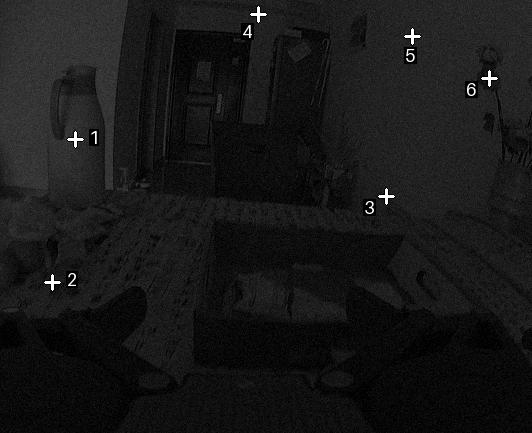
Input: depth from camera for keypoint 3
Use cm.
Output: 177.6
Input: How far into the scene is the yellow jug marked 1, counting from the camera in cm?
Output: 54.7
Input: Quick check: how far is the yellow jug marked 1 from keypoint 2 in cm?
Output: 33.7
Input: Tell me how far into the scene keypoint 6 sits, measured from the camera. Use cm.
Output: 60.9
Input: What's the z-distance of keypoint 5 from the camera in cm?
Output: 141.9
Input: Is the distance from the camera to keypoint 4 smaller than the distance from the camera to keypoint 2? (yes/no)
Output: No
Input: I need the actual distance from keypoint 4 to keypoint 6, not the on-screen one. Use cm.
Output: 447.7
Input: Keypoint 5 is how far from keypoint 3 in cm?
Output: 96.4
